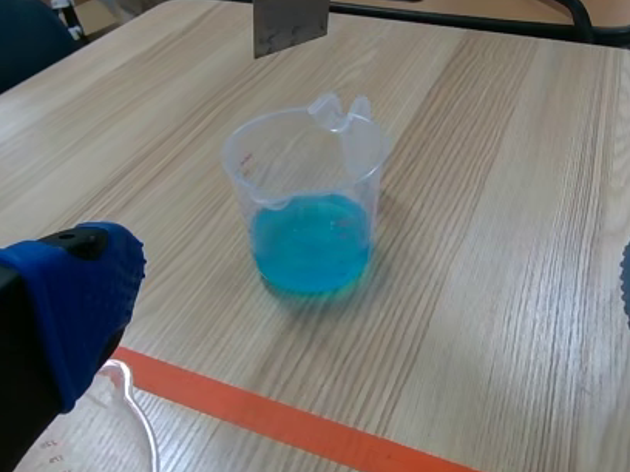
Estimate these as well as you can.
Question: Who's closer to the camera, point (440, 318) or point (68, 71)?
Answer: Point (440, 318).

Question: Who's closer to the camera, point (626, 138) or point (267, 284)?
Answer: Point (267, 284).

Question: Who's closer to the camera, point (496, 343) or point (527, 14)?
Answer: Point (496, 343).

Question: Work out how far point (413, 178) is from the camera's viewpoint.
Answer: Approx. 46.2 centimetres.

Question: Straight-line distance, point (626, 138) to point (413, 178)?
Answer: Approx. 18.8 centimetres.

Question: Estimate how far point (527, 14) lies from point (267, 284) in the physical scene.
Answer: Approx. 50.1 centimetres.

